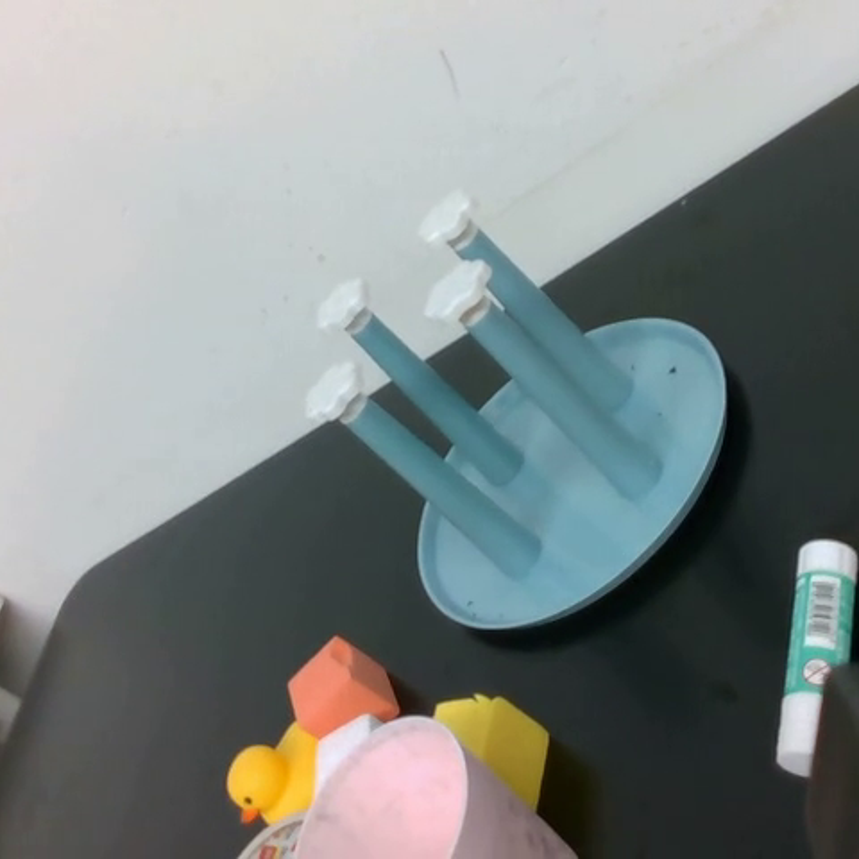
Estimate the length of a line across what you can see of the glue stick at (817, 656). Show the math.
Physical span ≈ 8.0 cm
Endpoints: (804, 777), (831, 541)
Apparent span = sqrt((831 - 804)^2 + (777 - 541)^2) = 238 px
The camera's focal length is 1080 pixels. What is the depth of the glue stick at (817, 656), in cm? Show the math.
Depth = focal length * physical span / apparent span = 1080 * 8.0 / 238 = 36.3 cm
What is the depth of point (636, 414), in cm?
48.7
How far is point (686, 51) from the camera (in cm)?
54.1
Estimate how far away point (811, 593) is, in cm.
35.3
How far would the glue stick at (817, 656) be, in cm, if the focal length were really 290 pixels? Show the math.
Depth = focal length * physical span / apparent span = 290 * 8.0 / 238 = 9.7 cm
